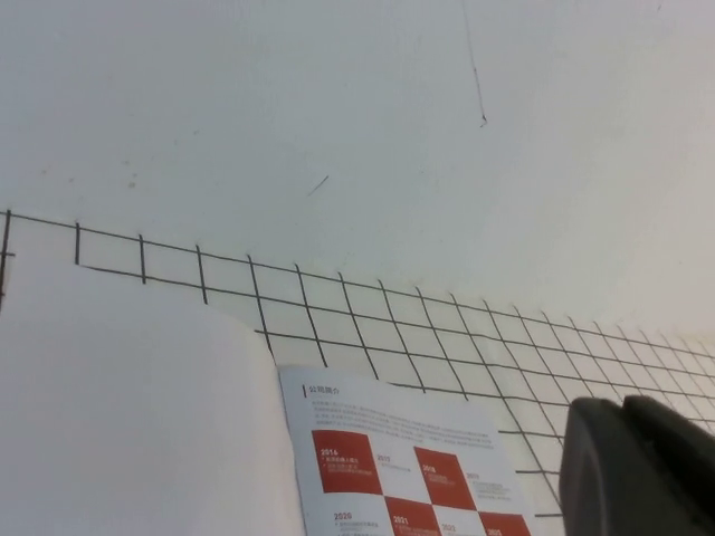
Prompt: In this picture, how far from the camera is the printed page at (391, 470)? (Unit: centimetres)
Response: about 50.8cm

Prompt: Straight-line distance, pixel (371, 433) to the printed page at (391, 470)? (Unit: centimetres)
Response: about 3.3cm

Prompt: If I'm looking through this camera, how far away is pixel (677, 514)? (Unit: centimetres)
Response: about 7.6cm

